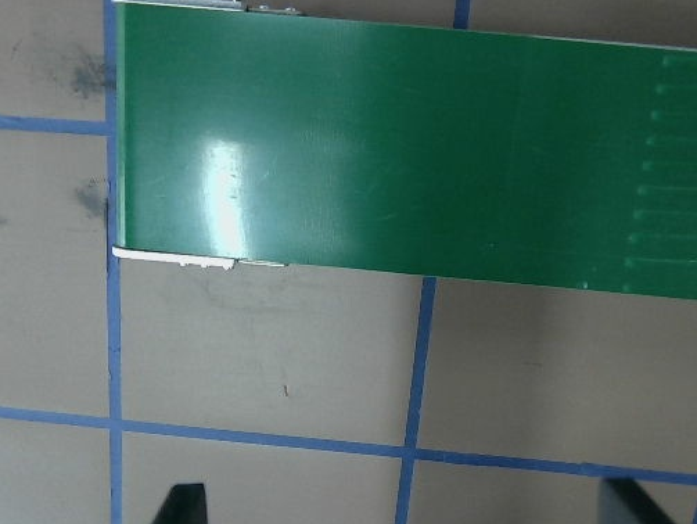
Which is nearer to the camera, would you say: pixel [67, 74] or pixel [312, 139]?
pixel [312, 139]
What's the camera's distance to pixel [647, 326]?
about 48.2 cm
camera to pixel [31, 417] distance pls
about 52.8 cm
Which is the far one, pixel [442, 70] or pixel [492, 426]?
pixel [492, 426]
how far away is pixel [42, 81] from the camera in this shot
about 46.2 cm
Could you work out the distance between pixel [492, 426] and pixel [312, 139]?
about 27.2 cm
